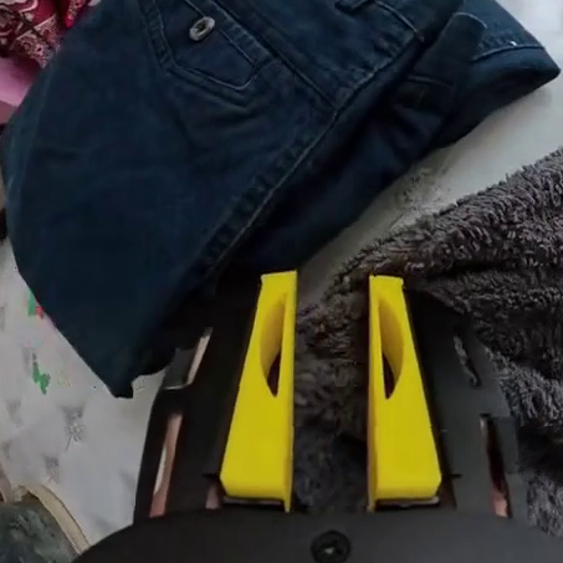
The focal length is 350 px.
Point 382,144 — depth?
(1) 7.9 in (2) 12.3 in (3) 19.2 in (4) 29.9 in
1
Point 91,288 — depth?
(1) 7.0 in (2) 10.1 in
2
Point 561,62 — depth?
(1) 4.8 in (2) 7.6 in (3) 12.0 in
2
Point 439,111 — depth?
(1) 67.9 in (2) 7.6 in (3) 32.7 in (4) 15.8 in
2
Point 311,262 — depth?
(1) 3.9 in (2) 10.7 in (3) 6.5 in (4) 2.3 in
2
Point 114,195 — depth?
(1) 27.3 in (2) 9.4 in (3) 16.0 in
2
